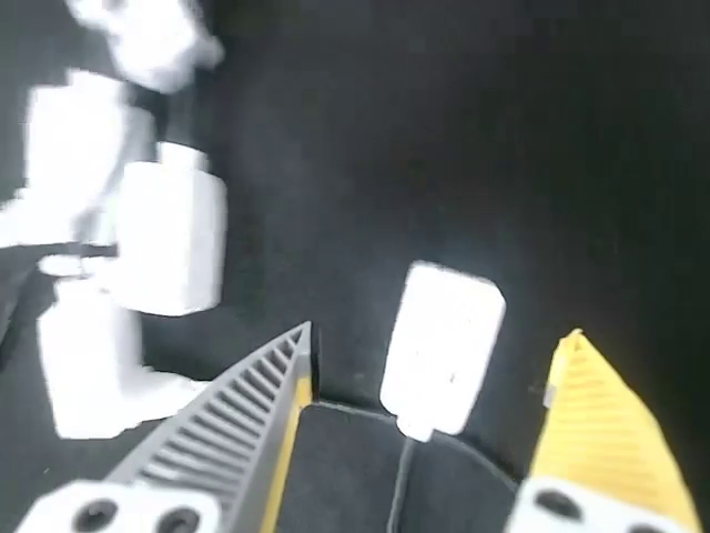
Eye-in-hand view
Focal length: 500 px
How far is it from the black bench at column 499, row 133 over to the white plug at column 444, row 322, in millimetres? My estimate is 67 millimetres.
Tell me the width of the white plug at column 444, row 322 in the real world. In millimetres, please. Probably around 35 millimetres.
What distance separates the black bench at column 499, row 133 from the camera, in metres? 0.170 metres or so.
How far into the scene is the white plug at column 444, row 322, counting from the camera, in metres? Somewhere near 0.177 metres.
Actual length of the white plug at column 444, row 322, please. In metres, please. Around 0.063 metres long.
